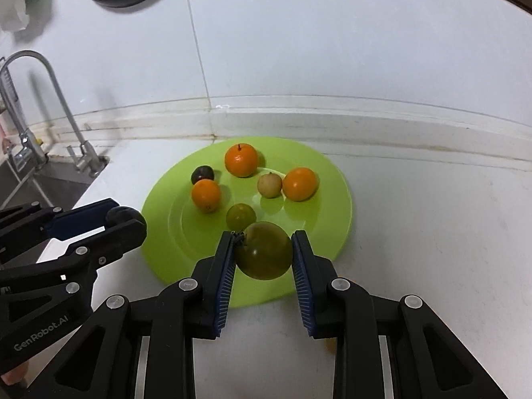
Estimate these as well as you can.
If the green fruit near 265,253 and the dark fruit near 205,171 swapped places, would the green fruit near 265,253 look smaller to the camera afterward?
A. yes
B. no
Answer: A. yes
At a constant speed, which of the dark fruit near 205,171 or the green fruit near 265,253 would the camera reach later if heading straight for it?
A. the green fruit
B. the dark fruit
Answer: B. the dark fruit
